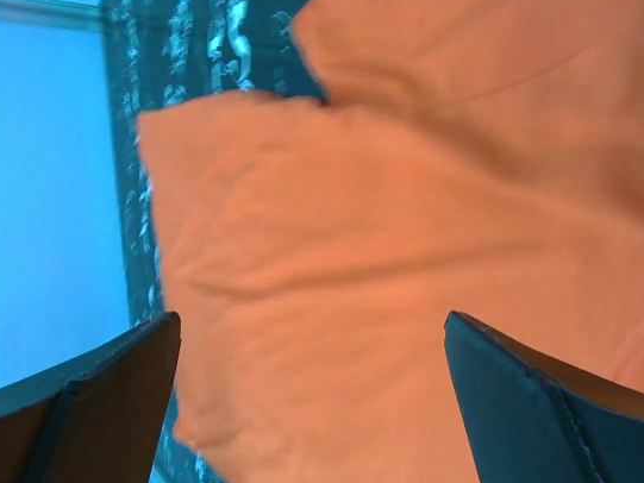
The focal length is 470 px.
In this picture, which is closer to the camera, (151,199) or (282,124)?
(282,124)

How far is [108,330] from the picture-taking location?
783 millimetres

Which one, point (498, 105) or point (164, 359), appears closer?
point (164, 359)

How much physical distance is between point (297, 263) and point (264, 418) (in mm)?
180

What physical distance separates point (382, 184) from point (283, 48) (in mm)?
141

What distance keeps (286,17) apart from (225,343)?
12.76 inches

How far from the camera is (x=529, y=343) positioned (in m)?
0.235

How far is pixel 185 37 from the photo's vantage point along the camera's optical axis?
0.474 meters

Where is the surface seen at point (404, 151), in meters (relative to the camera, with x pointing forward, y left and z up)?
(0.280, -0.049, 0.053)

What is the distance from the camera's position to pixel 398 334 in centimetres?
30.3

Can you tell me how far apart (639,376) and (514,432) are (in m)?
0.140

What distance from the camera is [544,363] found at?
0.316ft

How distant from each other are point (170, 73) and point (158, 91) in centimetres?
3.9

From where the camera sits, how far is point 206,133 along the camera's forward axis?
467mm

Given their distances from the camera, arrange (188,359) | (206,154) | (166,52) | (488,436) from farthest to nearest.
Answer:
1. (188,359)
2. (166,52)
3. (206,154)
4. (488,436)

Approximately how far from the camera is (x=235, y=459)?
52.3 cm

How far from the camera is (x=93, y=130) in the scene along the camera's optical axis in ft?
2.337

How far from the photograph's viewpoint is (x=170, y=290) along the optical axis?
60.1 centimetres

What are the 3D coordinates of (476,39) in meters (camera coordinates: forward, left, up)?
(0.236, -0.077, 0.100)

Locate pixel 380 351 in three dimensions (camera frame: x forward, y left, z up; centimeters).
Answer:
(31.8, -4.0, -7.6)

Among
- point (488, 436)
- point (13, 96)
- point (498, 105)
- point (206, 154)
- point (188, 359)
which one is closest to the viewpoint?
point (488, 436)

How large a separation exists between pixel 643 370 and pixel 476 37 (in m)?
0.172

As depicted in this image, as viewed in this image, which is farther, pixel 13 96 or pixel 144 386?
pixel 13 96
